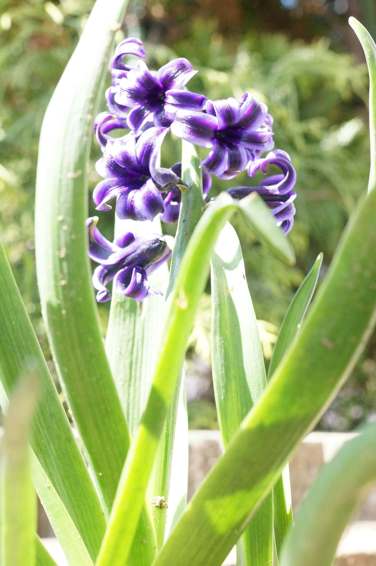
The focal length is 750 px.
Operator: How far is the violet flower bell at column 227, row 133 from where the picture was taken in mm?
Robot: 271 mm
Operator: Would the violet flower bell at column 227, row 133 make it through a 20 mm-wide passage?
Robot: no
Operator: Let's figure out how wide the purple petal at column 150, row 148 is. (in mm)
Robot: 8 mm
